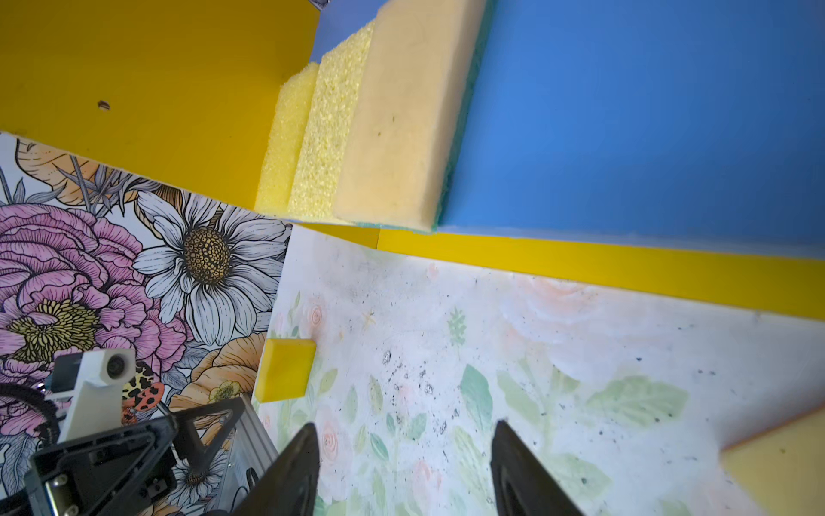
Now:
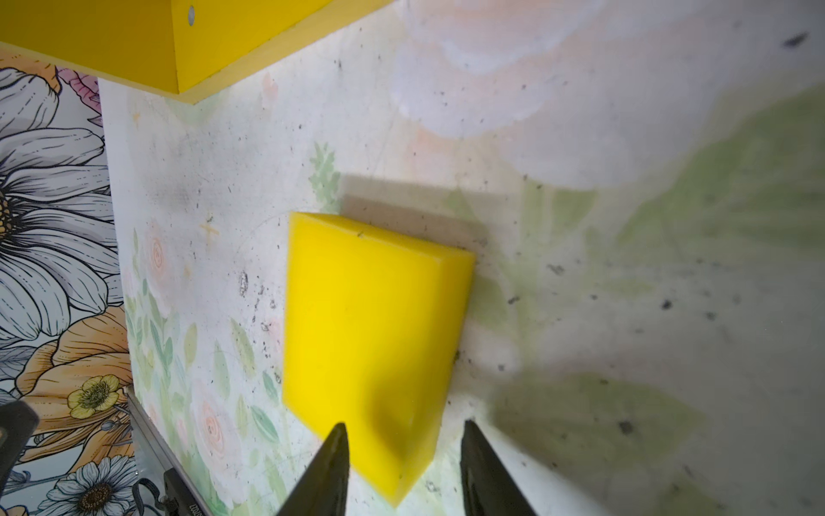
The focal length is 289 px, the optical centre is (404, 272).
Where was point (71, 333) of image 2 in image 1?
[228, 346]
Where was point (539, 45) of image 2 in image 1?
[564, 320]
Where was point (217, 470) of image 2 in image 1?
[323, 473]
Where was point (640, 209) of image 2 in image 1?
[594, 394]
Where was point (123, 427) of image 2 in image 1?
[229, 424]
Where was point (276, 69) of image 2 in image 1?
[439, 264]
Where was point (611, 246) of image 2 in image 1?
[583, 404]
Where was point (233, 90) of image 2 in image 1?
[409, 258]
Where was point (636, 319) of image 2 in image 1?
[590, 435]
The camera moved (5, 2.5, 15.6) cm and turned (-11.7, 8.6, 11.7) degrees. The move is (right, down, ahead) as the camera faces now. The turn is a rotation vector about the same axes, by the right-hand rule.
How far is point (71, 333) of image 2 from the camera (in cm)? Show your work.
Same point in image 1: (228, 346)
Lens distortion: small
Corrected for the turn = (228, 346) rotated by (11.7, -8.6, -11.7) degrees = (187, 330)
Disparity in x = 187 - 71 = 116 px
Pixels from centre = 187 - 404 = -217 px
Depth = (focal length * move right - pixels from centre * move ahead) / disparity = (289 * 5 - (-217) * 15.6) / 116 = (1445 - (-3385.2)) / 116 = 4830.2 / 116 = 41.6 cm
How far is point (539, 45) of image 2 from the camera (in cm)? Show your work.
Same point in image 1: (564, 320)
Lens distortion: small, but non-square pixels can throw off triangulation
Estimated depth ≈ 8.1 cm
